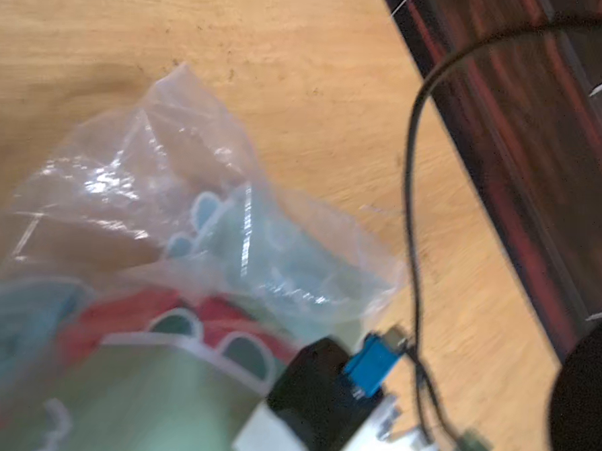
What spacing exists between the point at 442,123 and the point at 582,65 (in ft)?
0.570

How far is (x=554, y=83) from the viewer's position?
1.663 ft

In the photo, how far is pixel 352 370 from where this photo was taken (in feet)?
0.510

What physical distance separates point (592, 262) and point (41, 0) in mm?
588

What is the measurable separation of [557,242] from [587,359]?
1.709 feet

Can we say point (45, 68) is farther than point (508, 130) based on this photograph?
No

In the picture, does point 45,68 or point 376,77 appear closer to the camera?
point 45,68

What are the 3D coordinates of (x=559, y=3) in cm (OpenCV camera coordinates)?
(27.7, -22.2, 48.7)

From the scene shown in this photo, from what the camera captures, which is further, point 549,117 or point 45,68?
point 549,117

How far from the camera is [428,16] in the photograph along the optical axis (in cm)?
59.3

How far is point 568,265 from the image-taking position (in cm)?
54.3

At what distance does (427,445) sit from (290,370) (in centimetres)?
5.4

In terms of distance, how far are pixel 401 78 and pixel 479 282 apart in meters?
0.243

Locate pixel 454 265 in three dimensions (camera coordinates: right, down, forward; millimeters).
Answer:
(168, 42, 484)

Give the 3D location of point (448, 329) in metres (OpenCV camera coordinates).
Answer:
(0.148, 0.099, 0.440)

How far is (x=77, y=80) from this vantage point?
31.3 cm

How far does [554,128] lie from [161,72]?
430 millimetres

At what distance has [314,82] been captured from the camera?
45.5 cm

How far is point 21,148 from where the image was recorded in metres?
0.278

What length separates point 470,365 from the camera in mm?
441

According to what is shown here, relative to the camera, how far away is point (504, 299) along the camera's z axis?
0.516 metres
